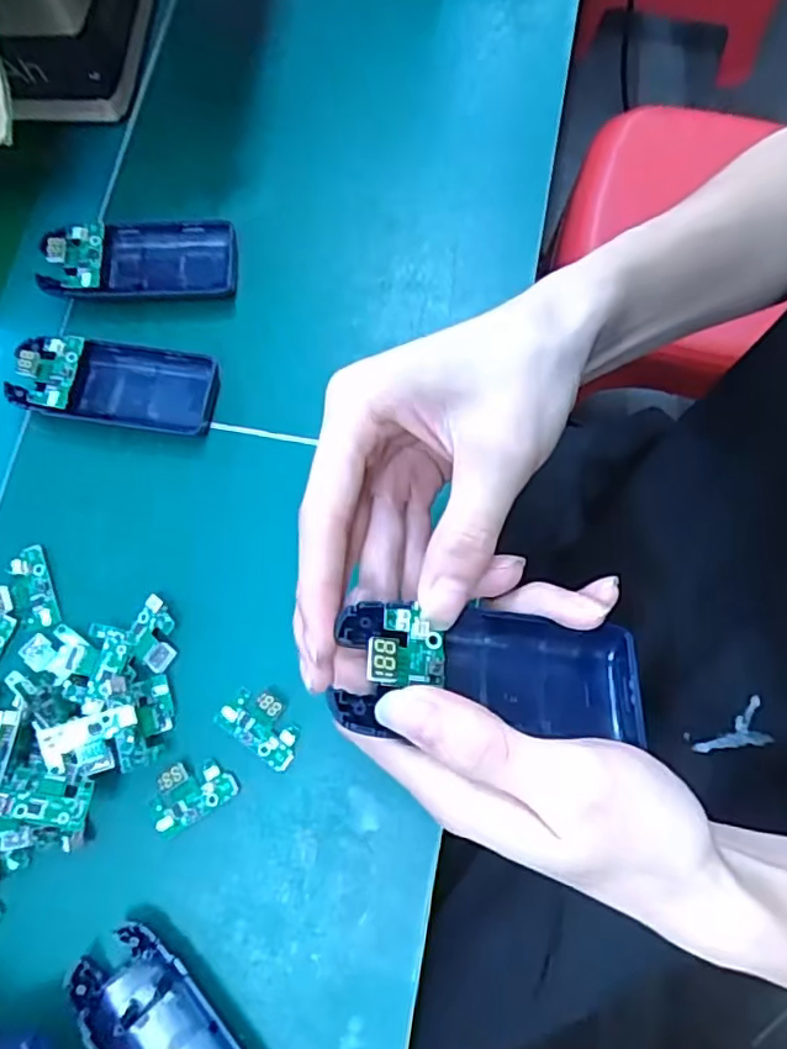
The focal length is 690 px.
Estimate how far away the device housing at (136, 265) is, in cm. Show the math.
Edges: (44, 260), (237, 260)
Physical span ≈ 10.4 cm
Apparent span = 237 - 44 = 193 px
Depth = focal length * physical span / apparent span = 690 * 10.4 / 193 = 37.2 cm
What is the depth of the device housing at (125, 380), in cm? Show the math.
Edges: (14, 369), (217, 398)
Physical span ≈ 10.5 cm
Apparent span = sqrt((217 - 14)^2 + (398 - 369)^2) = 205 px
Depth = focal length * physical span / apparent span = 690 * 10.5 / 205 = 35.3 cm
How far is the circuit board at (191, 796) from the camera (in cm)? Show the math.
Edges: (154, 826), (235, 776)
Physical span ≈ 4.4 cm
Apparent span = sqrt((235 - 154)^2 + (826 - 776)^2) = 95 px
Depth = focal length * physical span / apparent span = 690 * 4.4 / 95 = 32.0 cm
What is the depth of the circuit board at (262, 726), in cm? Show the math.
Edges: (222, 706), (292, 763)
Physical span ≈ 4.2 cm
Apparent span = sqrt((292 - 222)^2 + (763 - 706)^2) = 90 px
Depth = focal length * physical span / apparent span = 690 * 4.2 / 90 = 32.2 cm
